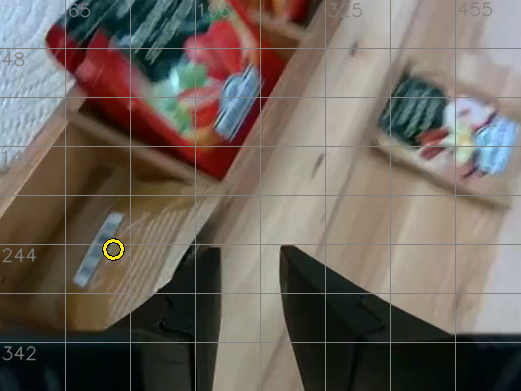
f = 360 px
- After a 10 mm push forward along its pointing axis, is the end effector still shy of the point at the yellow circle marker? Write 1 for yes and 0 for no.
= 1
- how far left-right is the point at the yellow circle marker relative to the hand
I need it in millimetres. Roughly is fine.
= left by 51
